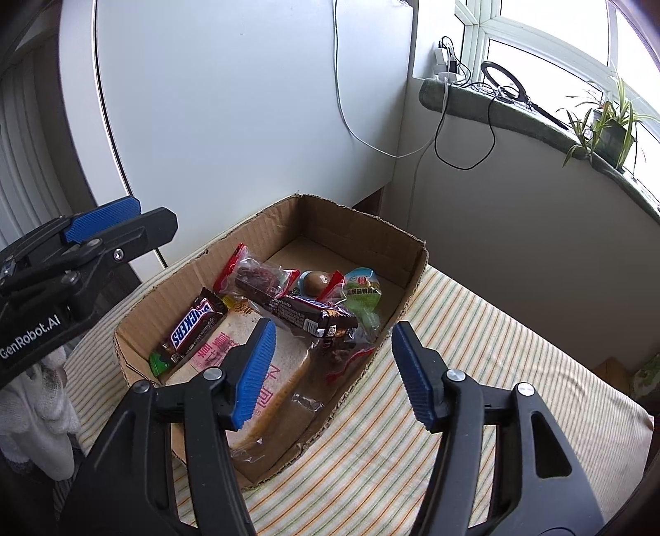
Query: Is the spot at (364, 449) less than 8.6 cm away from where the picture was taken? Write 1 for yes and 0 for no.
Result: 0
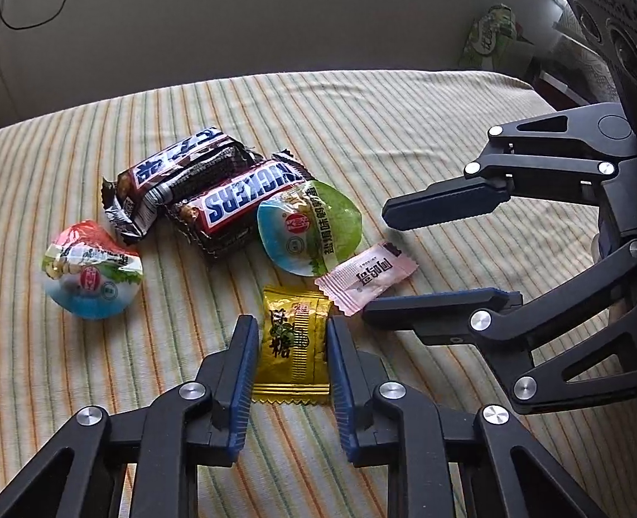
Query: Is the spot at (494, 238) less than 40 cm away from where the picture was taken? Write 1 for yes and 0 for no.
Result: 1
